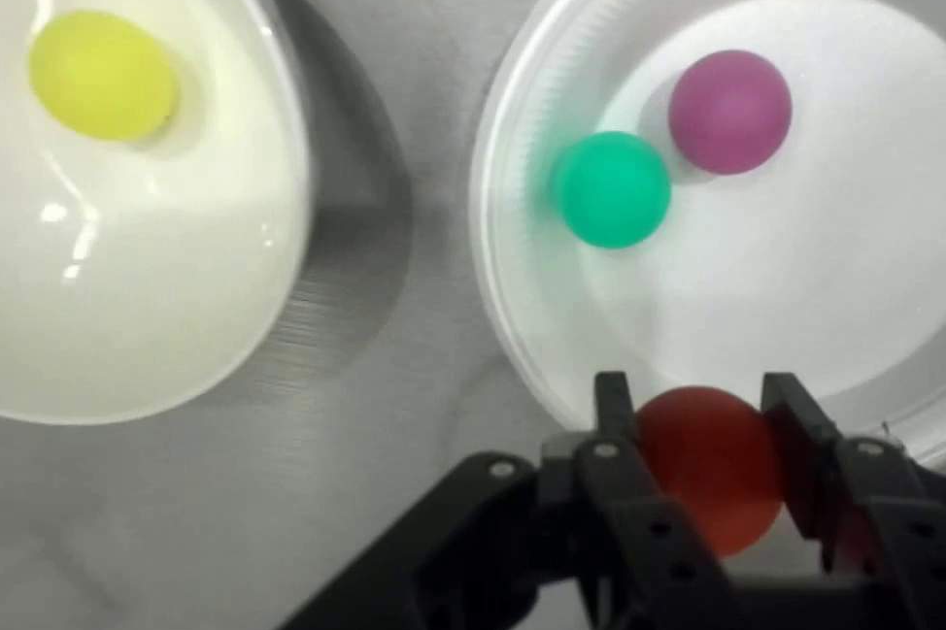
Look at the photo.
Swinging the camera right or left would put the purple ball at (732, 93) closer to the centre of view. Which is it? right
From the camera's view, which side of the yellow ball at (102, 69) faces away from the purple ball at (732, 93), left or right, so a sideways reach there won't hit the purple ball at (732, 93)? left
Scanning the photo from its left edge to its right, does the centre come after or before the yellow ball at (102, 69)? after
